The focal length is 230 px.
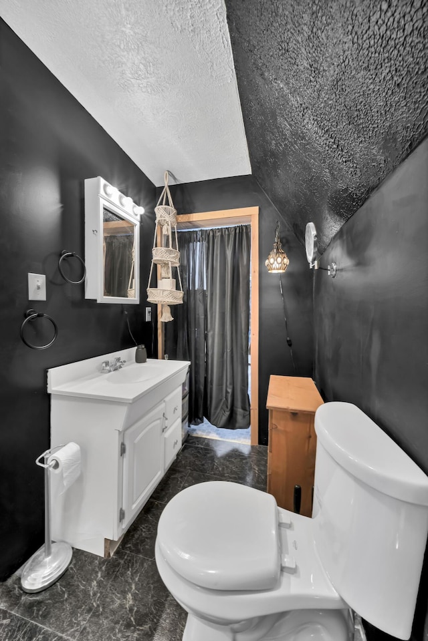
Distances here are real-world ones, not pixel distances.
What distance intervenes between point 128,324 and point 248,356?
1.18m

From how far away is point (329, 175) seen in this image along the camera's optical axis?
1010mm

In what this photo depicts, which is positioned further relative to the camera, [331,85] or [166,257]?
[166,257]

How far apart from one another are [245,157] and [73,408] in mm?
2177

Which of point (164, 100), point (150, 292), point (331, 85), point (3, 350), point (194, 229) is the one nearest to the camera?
point (331, 85)

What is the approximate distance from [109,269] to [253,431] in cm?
182

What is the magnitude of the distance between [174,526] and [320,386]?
4.20 ft

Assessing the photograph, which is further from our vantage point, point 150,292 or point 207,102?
point 150,292

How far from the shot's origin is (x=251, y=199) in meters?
2.15

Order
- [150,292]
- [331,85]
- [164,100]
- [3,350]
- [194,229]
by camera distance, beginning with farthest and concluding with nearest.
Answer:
1. [194,229]
2. [150,292]
3. [164,100]
4. [3,350]
5. [331,85]

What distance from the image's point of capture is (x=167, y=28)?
3.43 ft

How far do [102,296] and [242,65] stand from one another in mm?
1418

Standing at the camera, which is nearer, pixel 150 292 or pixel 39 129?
pixel 39 129

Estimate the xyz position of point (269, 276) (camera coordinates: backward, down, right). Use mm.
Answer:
(-2133, -405, 503)

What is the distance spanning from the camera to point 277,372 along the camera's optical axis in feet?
6.97

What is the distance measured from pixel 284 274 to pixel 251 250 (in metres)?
0.37

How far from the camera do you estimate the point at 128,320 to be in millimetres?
1978

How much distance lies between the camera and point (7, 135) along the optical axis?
105 cm

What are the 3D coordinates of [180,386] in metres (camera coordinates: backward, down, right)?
(-1.88, 0.53, -0.27)

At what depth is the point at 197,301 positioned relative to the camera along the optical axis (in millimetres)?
2416

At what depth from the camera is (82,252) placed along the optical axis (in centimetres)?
149

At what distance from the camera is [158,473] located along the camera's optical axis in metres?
1.54

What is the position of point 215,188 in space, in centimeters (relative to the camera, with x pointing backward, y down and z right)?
(-223, -126, 1)
